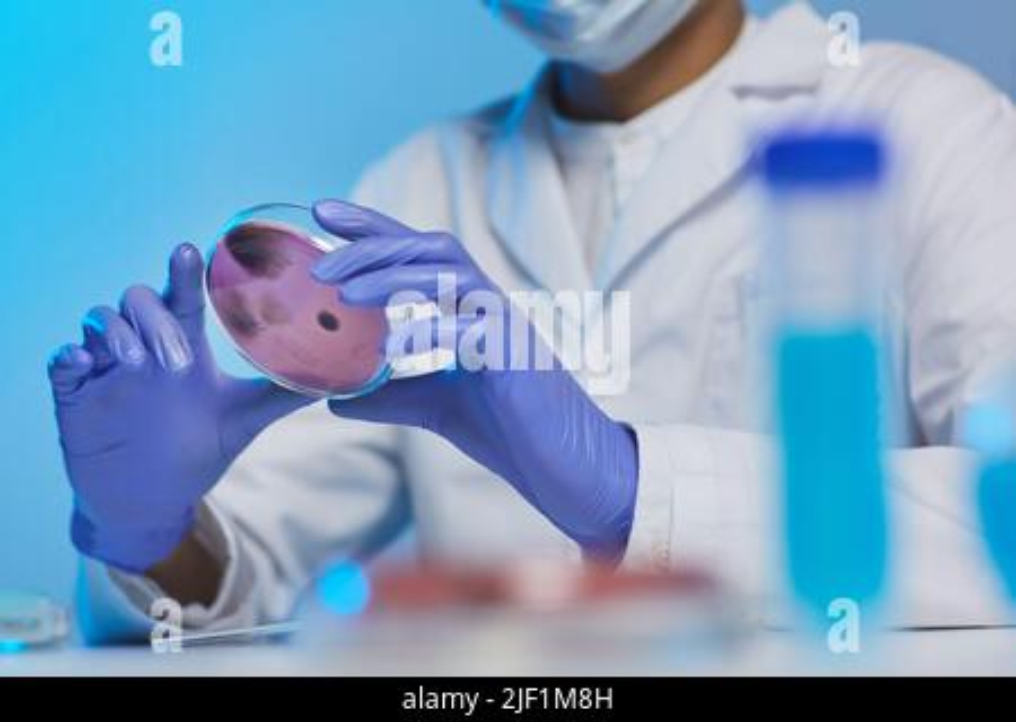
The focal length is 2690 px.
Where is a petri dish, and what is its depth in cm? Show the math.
Location: (292, 305)
Opposite edges: (229, 222), (360, 395)
Span in pixels = √((360 - 229)² + (395 - 222)²) = 217 px
Physical span ≈ 8.8 cm
Depth = focal length · physical span / span in pixels = 2690 · 8.8 / 217 = 109.1 cm
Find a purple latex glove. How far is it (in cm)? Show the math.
Location: (486, 400)
Opposite edges: (319, 206), (626, 540)
Span in pixels = √((626 - 319)² + (540 - 206)²) = 454 px
Physical span ≈ 19.2 cm
Depth = focal length · physical span / span in pixels = 2690 · 19.2 / 454 = 113.8 cm
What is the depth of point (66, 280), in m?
1.303
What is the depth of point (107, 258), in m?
1.299
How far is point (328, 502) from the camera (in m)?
1.398
